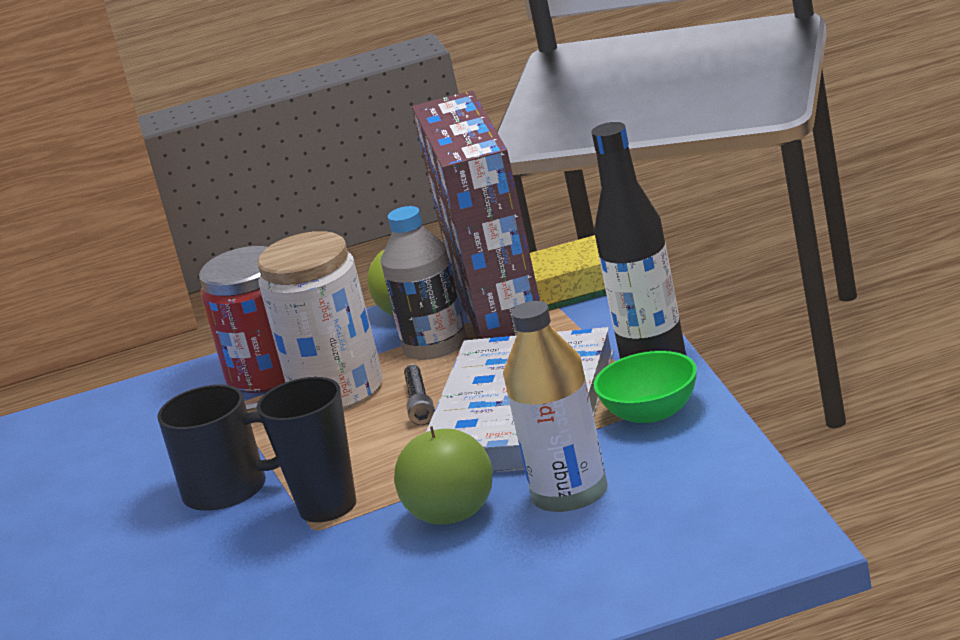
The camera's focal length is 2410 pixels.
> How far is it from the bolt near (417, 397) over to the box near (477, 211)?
0.18 m
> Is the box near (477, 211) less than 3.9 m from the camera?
Yes
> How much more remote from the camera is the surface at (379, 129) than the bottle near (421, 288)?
1.90 m
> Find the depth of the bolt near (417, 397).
2.17 m
